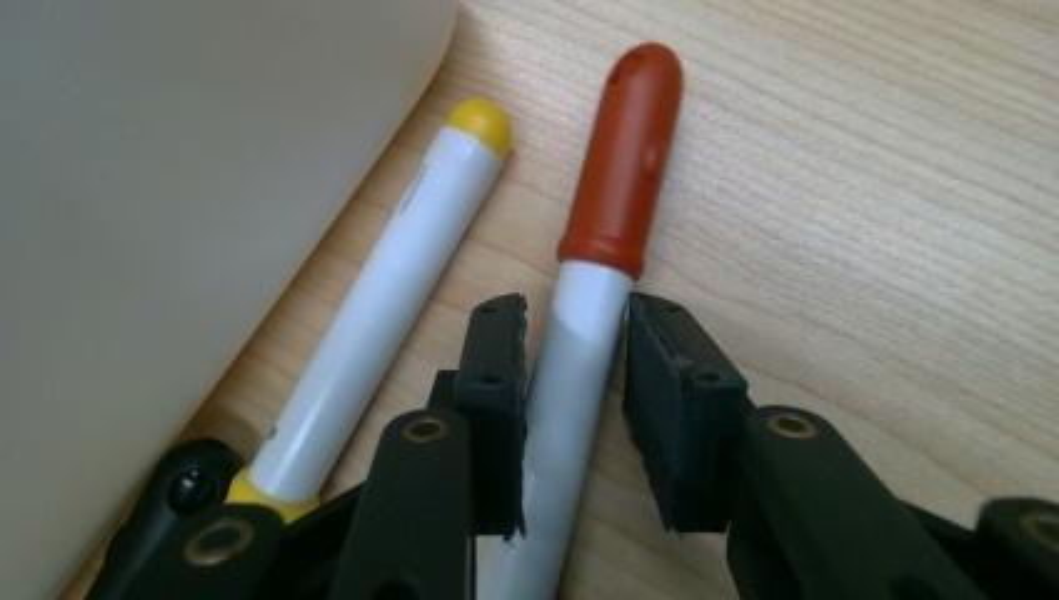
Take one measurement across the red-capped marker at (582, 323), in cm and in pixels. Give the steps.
True span ≈ 1.2 cm
Endpoints: (551, 315), (618, 333)
Span in the image = √((618 - 551)² + (333 - 315)²) = 69 px
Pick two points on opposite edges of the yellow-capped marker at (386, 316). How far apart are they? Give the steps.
True span ≈ 1.4 cm
Endpoints: (349, 295), (409, 330)
Span in the image = √((409 - 349)² + (330 - 295)²) = 69 px
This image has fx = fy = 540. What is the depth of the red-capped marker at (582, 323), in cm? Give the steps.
Depth = focal length × true span / span in the image = 540 × 1.2 / 69 = 9.4 cm
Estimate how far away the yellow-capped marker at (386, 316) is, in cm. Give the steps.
Depth = focal length × true span / span in the image = 540 × 1.4 / 69 = 11.0 cm
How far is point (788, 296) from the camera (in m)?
0.108
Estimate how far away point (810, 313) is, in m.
0.107
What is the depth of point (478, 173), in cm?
11.2
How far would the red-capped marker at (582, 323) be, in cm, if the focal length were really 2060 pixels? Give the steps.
Depth = focal length × true span / span in the image = 2060 × 1.2 / 69 = 35.8 cm
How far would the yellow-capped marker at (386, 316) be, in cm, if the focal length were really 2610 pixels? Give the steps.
Depth = focal length × true span / span in the image = 2610 × 1.4 / 69 = 53.0 cm
